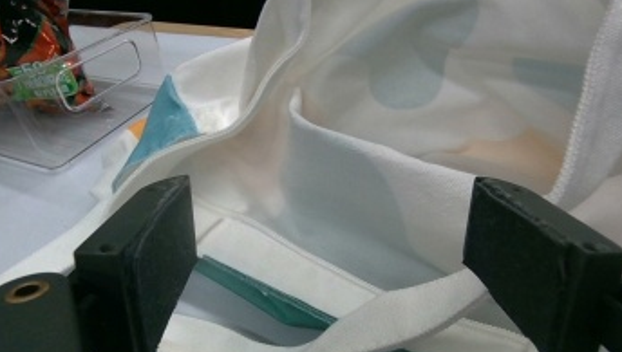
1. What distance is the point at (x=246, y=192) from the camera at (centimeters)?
About 23 centimeters.
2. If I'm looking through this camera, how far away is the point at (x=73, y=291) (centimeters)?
Estimated at 7 centimeters.
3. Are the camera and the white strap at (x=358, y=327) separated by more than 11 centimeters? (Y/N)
Y
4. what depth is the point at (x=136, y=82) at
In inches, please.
Estimated at 15 inches.
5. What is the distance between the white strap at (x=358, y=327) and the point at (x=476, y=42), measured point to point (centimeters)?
18 centimeters
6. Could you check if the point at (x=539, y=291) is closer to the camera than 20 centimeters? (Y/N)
Y
